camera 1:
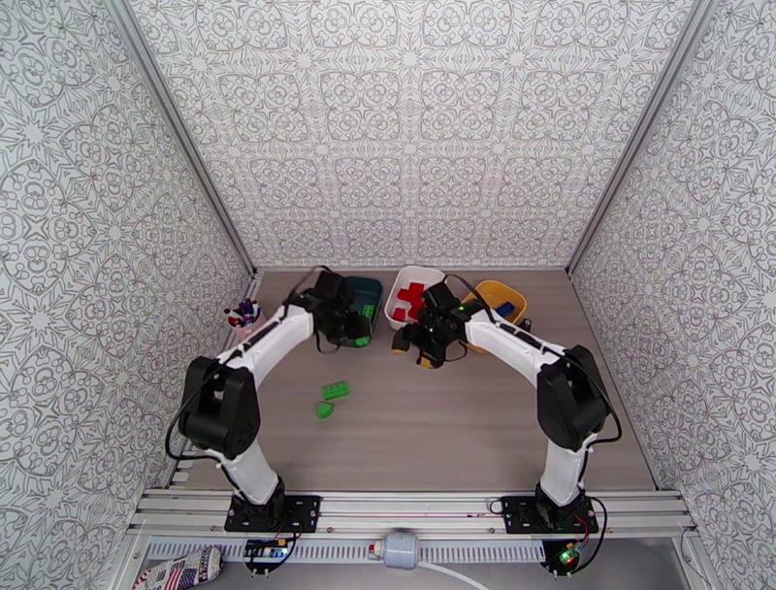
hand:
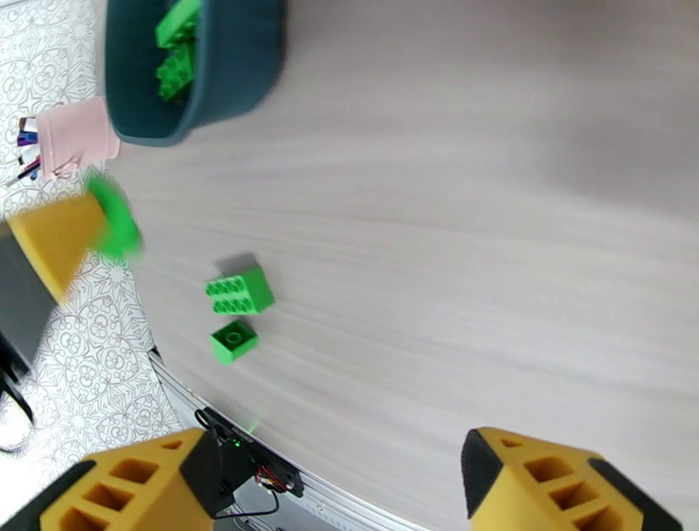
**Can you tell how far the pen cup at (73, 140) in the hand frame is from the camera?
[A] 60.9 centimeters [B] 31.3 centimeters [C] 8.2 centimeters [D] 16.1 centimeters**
B

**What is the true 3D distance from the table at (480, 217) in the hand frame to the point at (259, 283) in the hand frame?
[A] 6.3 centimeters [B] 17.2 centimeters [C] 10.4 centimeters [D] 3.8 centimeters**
B

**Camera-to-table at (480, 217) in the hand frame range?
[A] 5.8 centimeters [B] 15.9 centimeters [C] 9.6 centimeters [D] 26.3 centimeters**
B

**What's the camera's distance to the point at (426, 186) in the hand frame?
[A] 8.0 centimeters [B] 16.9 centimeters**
B

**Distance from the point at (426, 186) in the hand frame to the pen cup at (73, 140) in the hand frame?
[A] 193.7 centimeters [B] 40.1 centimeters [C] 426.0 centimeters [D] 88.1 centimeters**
B

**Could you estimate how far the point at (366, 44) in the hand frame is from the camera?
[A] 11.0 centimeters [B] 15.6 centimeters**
B

